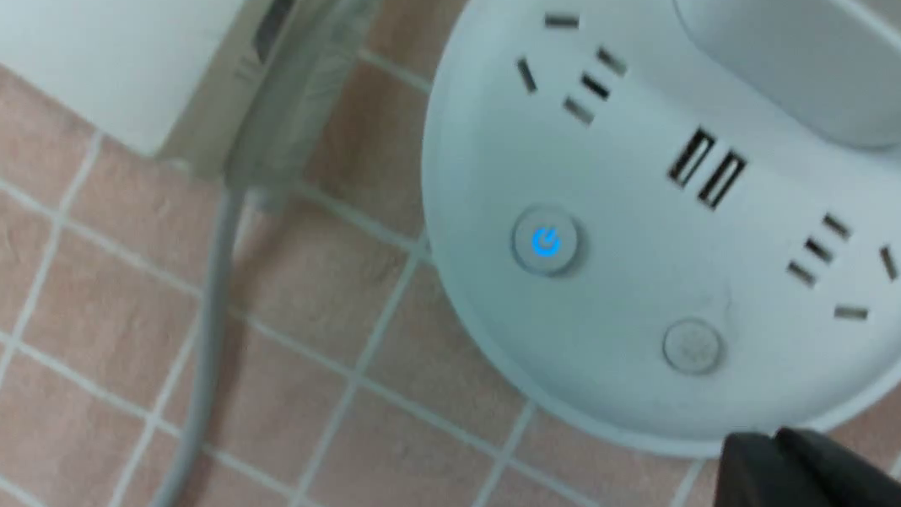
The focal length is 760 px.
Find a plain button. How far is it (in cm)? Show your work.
Location: (693, 345)
Endpoints: (662, 346), (722, 346)
Apparent size = 722 - 662 = 60 px
True size ≈ 1.4 cm
Distance = focal length × true size / apparent size = 760 × 1.4 / 60 = 17.7 cm
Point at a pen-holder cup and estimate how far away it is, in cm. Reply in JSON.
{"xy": [831, 51], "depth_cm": 13.3}
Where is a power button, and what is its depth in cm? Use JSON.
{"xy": [544, 243], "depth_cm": 17.9}
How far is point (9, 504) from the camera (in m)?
0.229
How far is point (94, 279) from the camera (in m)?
0.221
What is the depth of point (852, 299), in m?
0.177
